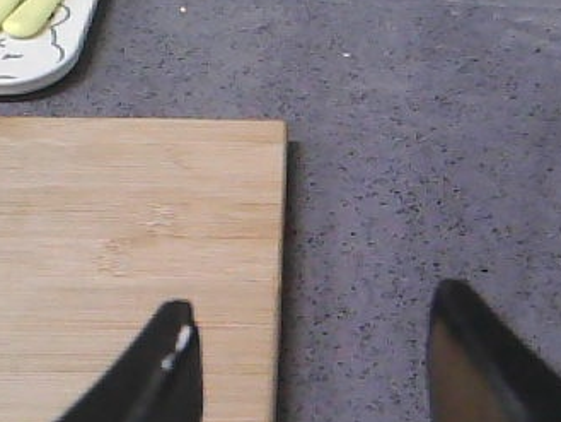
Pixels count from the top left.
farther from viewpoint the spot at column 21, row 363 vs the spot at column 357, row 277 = The spot at column 357, row 277
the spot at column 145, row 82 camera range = 48cm
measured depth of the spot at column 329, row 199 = 40cm
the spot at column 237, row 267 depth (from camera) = 35cm
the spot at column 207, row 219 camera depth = 37cm
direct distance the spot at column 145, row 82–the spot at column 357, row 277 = 19cm
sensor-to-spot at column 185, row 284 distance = 34cm
